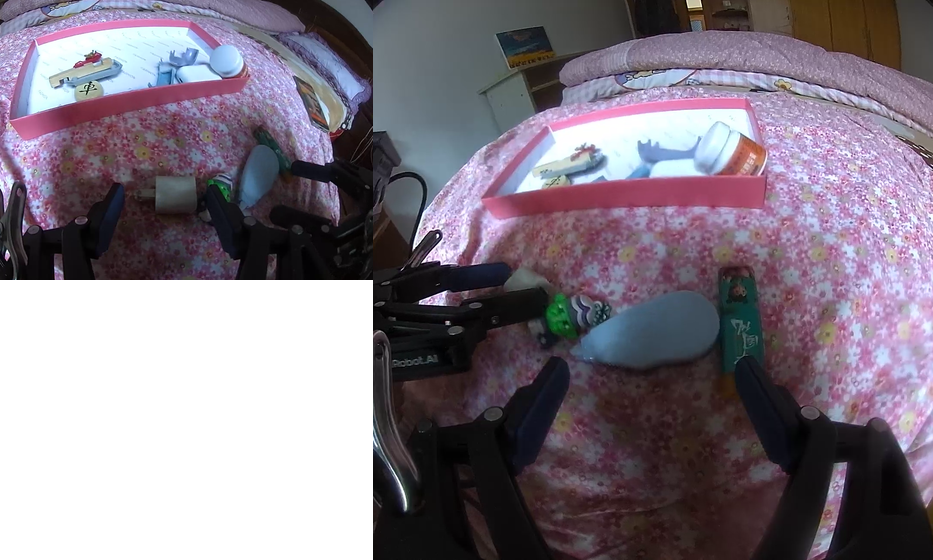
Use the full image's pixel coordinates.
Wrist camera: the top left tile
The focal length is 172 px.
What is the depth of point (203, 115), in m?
0.185
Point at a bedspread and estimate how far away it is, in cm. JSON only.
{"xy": [143, 147], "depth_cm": 15.2}
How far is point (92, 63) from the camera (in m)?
0.170
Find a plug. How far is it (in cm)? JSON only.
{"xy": [175, 194], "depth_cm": 11.2}
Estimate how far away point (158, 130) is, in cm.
16.3
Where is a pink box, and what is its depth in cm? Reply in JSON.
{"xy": [126, 107], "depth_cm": 16.1}
